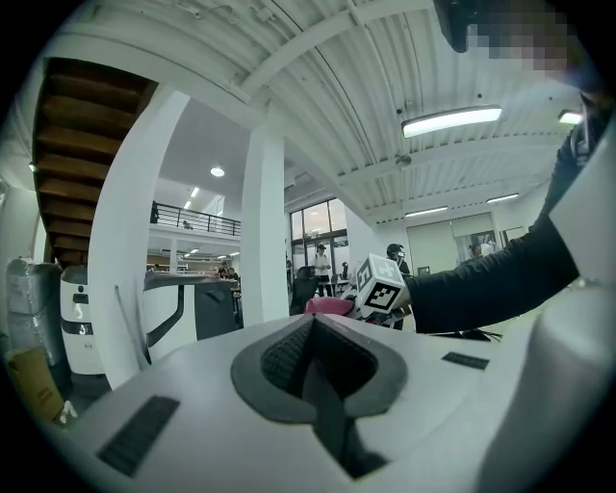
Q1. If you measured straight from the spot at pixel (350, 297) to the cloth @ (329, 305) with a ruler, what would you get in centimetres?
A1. 5.9 centimeters

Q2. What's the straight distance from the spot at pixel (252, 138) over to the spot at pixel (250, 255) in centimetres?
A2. 110.3 centimeters

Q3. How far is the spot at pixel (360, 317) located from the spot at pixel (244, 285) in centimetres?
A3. 85.6 centimeters

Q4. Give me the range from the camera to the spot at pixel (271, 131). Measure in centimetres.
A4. 106.9 centimeters

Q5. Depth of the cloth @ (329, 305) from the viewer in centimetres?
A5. 29.9 centimeters

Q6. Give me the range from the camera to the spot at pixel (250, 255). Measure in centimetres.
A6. 89.5 centimeters

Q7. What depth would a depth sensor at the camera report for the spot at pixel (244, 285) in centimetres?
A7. 91.0 centimeters

